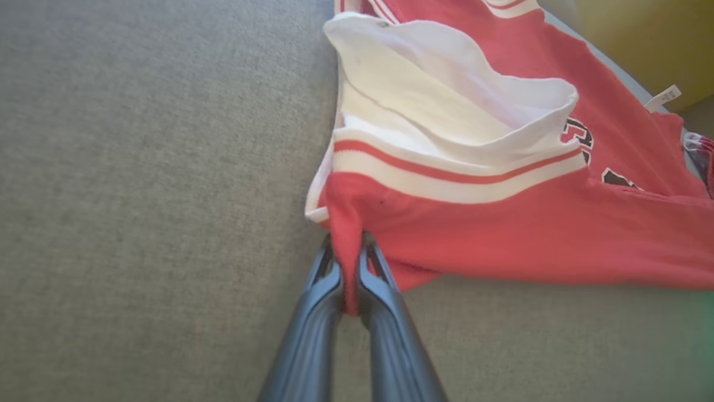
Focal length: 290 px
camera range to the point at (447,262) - 4.9 inches
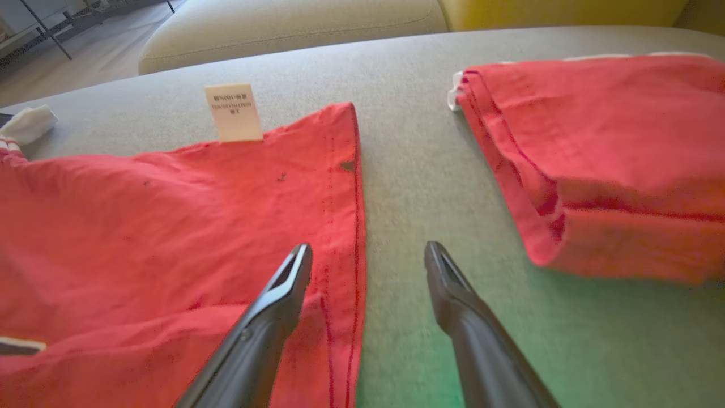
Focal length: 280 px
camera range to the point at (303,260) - 3.9 inches
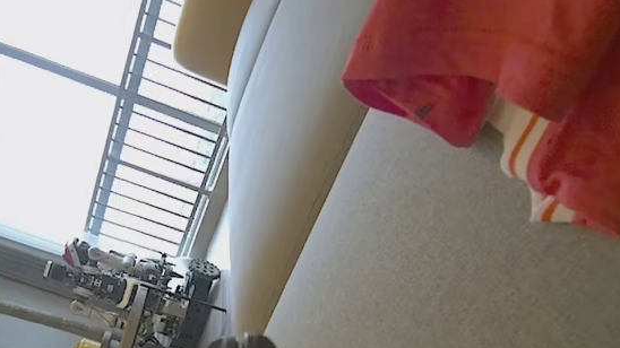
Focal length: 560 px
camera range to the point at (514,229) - 8.8 inches
